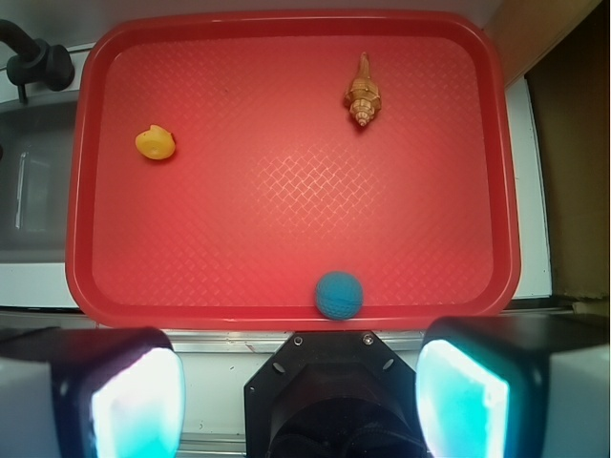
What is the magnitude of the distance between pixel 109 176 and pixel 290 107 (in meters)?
0.197

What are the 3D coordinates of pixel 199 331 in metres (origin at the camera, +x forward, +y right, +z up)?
(0.304, -0.089, -0.095)

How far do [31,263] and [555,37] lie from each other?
1.801 ft

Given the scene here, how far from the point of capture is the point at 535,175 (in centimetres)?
30.5

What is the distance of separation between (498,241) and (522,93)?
164mm

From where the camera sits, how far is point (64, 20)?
31.6cm

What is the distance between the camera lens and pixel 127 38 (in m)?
0.322

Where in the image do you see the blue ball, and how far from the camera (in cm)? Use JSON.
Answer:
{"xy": [339, 294], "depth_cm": 26.7}

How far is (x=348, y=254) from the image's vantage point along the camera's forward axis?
0.300 metres

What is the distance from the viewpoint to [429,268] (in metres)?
0.298

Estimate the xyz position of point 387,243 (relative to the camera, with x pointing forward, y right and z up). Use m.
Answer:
(0.301, 0.093, -0.010)

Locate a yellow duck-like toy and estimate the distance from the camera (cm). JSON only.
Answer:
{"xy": [155, 142], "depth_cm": 29.8}

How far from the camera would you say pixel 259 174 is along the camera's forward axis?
1.016 feet

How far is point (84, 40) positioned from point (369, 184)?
37.0cm

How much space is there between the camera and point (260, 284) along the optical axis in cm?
29.9

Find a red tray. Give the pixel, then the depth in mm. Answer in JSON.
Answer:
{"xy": [95, 191], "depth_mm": 312}

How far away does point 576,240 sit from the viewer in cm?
27.2

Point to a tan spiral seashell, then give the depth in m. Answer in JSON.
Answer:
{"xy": [362, 93], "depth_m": 0.296}
